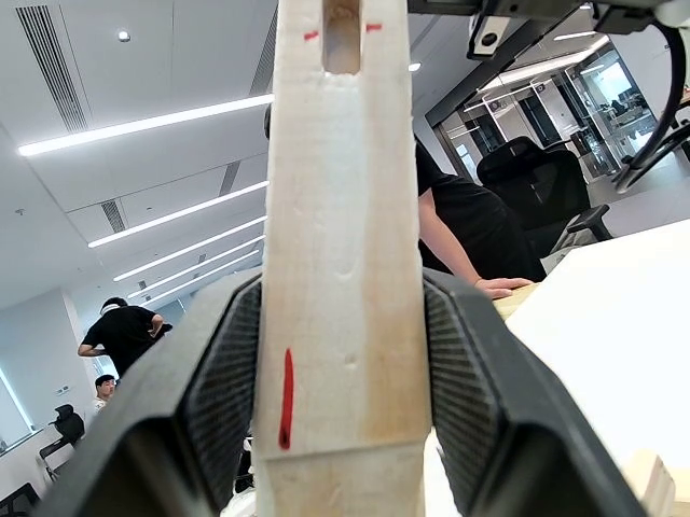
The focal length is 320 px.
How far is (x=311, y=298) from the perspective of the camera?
0.076m

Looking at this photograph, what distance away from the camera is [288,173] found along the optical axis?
0.083 m

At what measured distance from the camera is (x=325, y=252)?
0.257 feet

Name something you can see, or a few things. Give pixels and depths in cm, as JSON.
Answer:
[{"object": "wooden leg", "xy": [340, 214], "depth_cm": 8.1}]

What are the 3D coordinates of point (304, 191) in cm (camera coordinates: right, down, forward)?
(-1.0, -1.9, 8.2)

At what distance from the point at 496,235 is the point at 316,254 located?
113.8 cm

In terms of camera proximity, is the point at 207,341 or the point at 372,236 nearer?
the point at 207,341

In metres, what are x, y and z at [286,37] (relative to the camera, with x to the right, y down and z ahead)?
(-0.016, -0.065, 0.092)

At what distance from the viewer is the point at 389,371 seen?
7.3 centimetres

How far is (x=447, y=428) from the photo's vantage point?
67 mm

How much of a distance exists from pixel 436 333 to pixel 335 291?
24mm

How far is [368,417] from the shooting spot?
71mm

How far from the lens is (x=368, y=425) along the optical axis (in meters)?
0.071

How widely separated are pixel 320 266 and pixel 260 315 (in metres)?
0.018

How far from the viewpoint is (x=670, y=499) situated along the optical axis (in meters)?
0.245
